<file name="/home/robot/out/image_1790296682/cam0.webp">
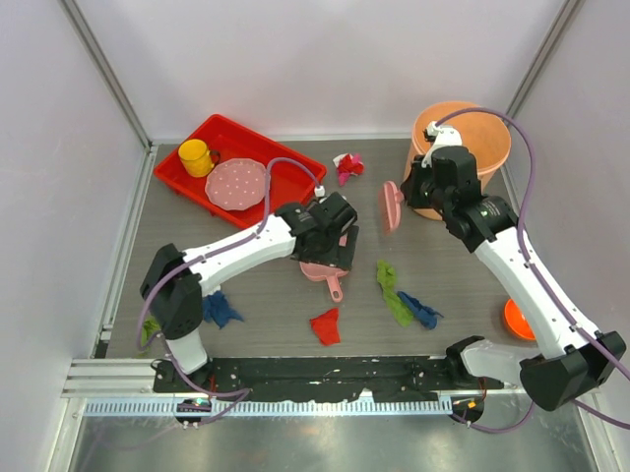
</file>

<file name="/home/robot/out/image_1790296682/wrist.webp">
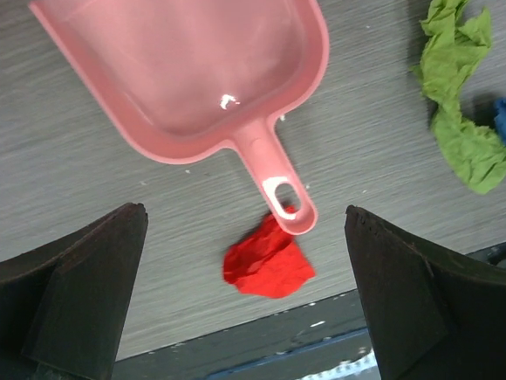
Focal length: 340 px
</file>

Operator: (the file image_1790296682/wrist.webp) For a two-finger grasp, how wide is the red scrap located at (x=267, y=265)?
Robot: I'd say 6.1 cm.
